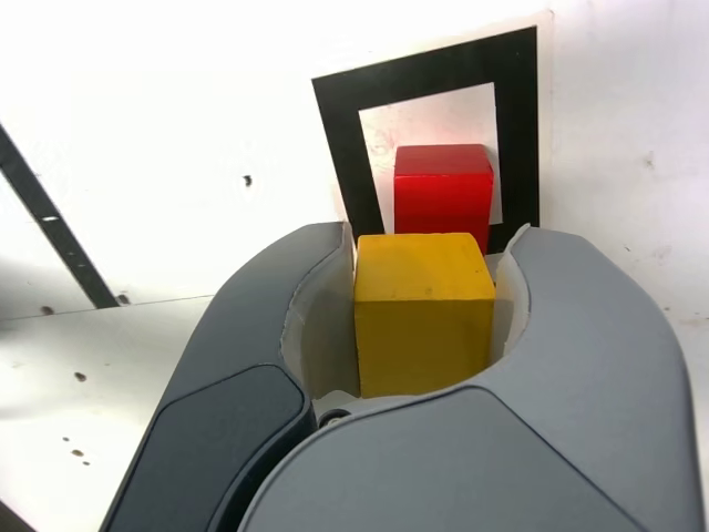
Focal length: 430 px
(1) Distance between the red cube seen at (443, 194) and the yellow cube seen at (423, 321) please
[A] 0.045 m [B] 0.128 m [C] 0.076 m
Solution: [C]
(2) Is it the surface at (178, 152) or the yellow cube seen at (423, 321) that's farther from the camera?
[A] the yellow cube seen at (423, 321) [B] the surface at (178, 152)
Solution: [B]
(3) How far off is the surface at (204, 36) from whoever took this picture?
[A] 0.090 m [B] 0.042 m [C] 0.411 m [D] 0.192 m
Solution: [D]
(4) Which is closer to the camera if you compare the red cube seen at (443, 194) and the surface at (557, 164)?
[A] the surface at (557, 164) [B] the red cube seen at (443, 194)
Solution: [B]
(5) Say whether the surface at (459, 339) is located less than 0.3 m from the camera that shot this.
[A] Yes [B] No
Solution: [A]
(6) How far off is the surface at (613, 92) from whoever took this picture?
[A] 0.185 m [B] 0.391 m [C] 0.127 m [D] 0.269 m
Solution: [A]
